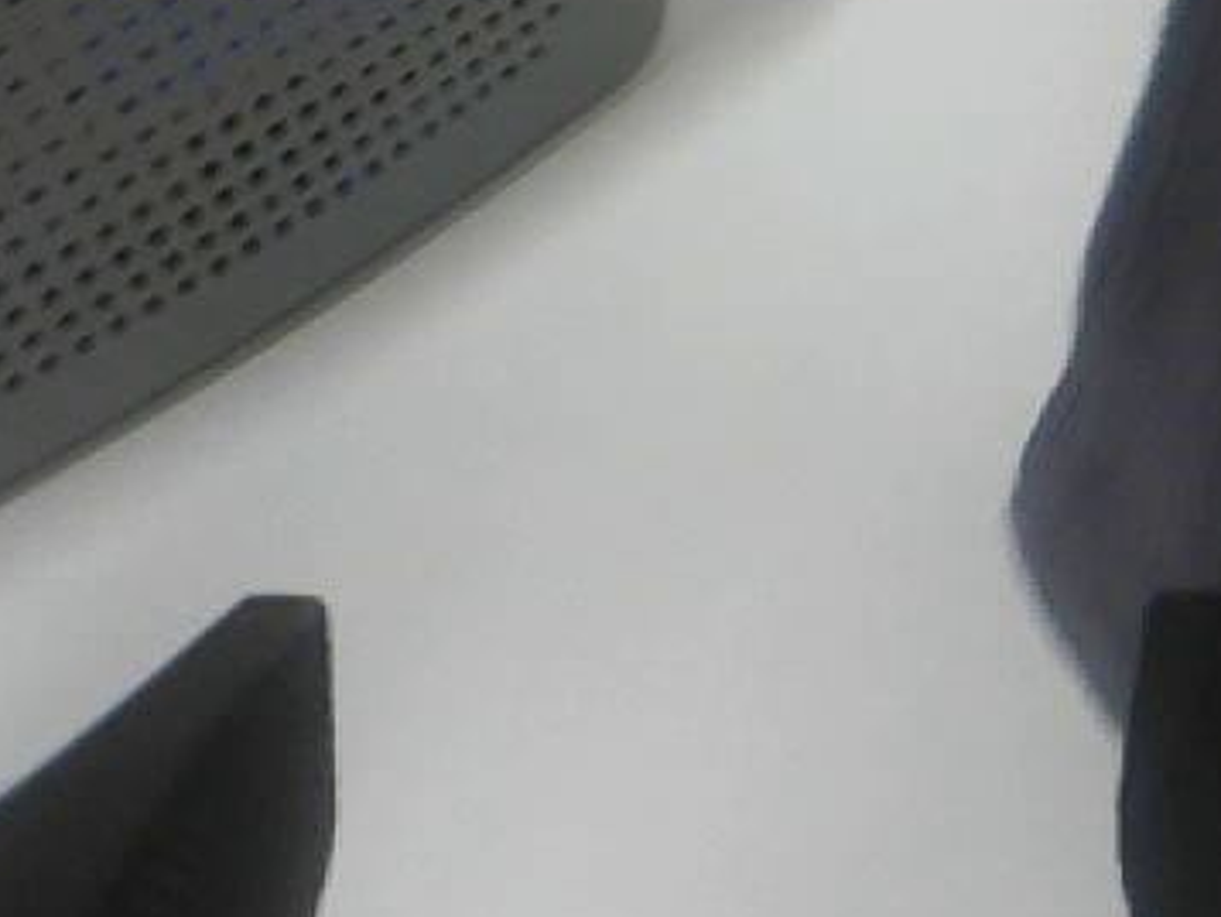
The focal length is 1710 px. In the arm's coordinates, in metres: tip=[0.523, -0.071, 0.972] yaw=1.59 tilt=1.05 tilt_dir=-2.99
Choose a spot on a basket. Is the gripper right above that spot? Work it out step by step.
Basket: pixel (148, 196)
Spot straight below the gripper: below the picture
Error right in the picture ≈ -0.188 m
Error up in the picture ≈ 0.242 m
Picture right, in the arm's axes = (cos(yaw), sin(yaw)) = (cos(1.59), sin(1.59)) = (-0.019, 1.000)
Picture up, in the arm's axes = (-sin(yaw), cos(yaw)) = (-1.000, -0.019)
Move = error right × picture right + error up × picture up = -0.188 × (-0.019, 1.000) + 0.242 × (-1.000, -0.019) = (-0.238, -0.193) m
Target = tip + move = (0.523, -0.071) + (-0.238, -0.193) = (0.285, -0.264) m
Distance to move = √((-0.238)² + (-0.193)²) = 0.306 m
Lined up (within 0.02 m)? 0.306 ≥ 0.02, so no
